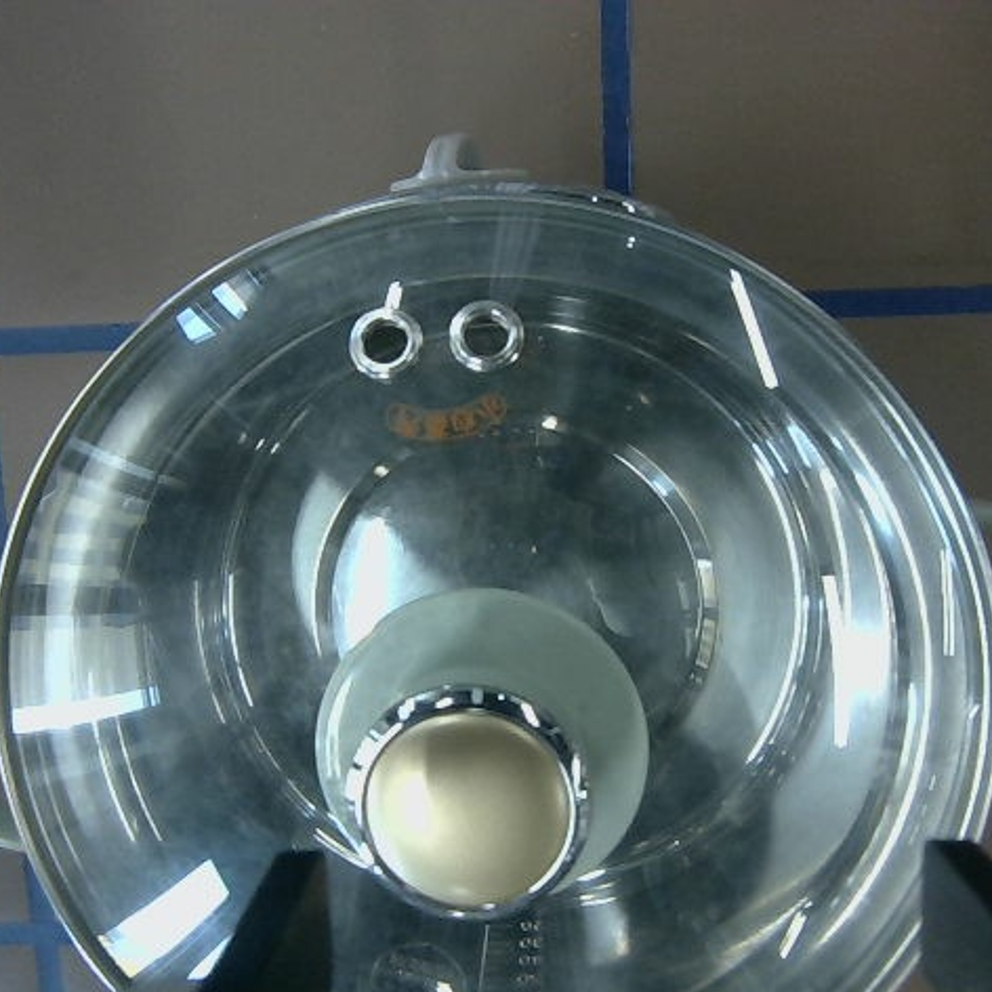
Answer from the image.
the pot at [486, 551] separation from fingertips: 14.8 centimetres
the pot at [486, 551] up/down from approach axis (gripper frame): 3.1 centimetres up
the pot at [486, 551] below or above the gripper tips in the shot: above
